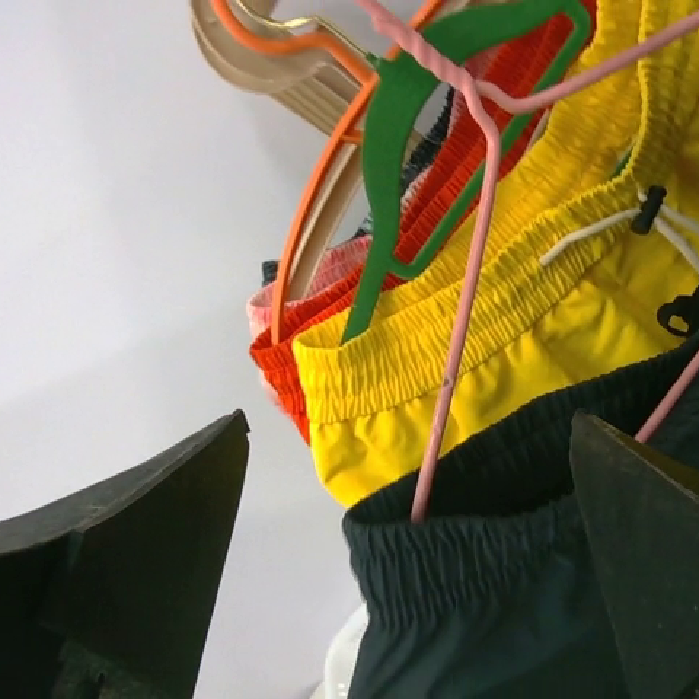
Need the left-right offset of the ribbed waistband at (594, 124) wrt the fingertips. In millimetres, please.
92 right

Say the depth of the ribbed waistband at (594, 124). In millimetres, please. Leave out the unit.
279

